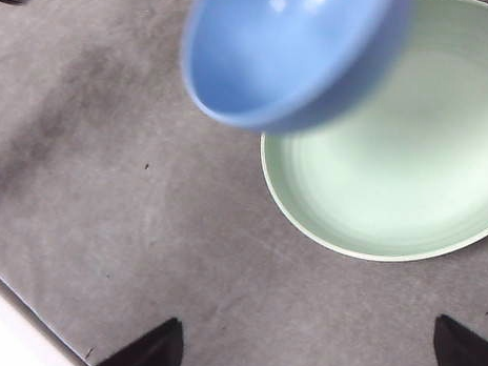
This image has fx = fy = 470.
**Question:** Is there more horizontal room between the plate at [426, 146] and the right edge of the photo than between it and the left edge?
**Answer:** no

**Question:** To slip past the plate at [426, 146] without contact, should the gripper travel along the right or left part of the frame?
**Answer:** left

